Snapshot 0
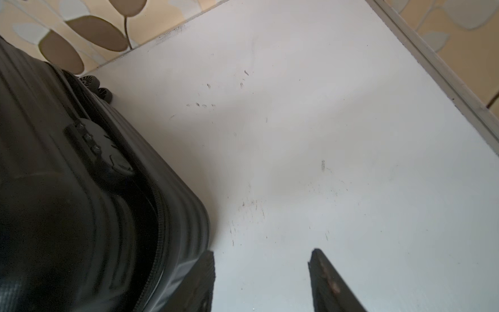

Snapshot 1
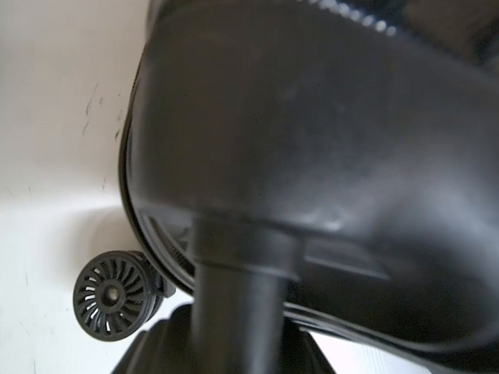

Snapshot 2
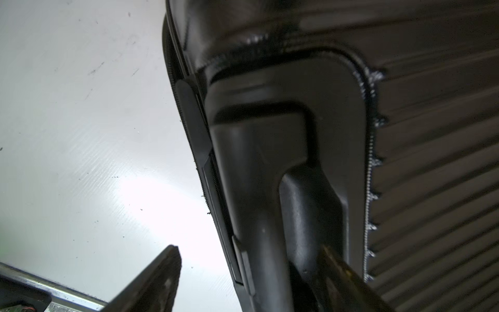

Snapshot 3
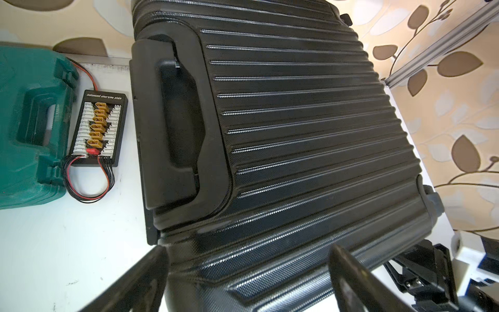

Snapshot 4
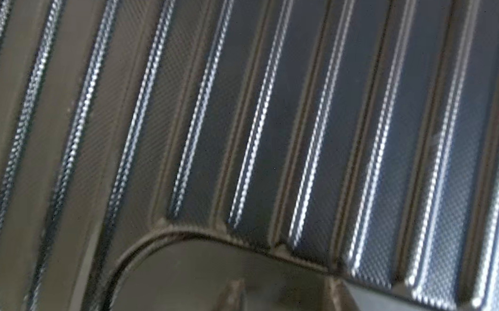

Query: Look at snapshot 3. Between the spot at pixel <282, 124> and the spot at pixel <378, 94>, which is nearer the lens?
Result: spot at pixel <282, 124>
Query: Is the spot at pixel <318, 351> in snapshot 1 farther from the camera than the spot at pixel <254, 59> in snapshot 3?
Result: no
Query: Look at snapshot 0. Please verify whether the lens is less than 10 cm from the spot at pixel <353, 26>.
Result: no
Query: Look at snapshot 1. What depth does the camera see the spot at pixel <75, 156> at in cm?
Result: 20.9
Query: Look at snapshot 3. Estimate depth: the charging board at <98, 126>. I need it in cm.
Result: 31.1
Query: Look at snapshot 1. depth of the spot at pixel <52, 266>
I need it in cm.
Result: 19.4
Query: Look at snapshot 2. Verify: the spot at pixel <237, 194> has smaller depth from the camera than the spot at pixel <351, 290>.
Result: no
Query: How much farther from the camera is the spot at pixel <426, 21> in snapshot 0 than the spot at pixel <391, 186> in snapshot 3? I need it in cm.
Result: 8.3
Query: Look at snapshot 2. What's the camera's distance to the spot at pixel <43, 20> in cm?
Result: 18.5
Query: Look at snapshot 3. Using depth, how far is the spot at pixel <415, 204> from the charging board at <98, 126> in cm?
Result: 49.7
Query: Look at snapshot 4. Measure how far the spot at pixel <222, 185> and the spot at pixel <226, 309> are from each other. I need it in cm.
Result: 3.4
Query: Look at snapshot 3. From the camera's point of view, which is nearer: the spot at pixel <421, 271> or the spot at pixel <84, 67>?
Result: spot at pixel <421, 271>
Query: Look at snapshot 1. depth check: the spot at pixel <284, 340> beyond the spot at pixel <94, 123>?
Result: no
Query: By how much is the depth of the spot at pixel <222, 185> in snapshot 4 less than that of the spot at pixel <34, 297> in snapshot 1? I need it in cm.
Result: 8.2
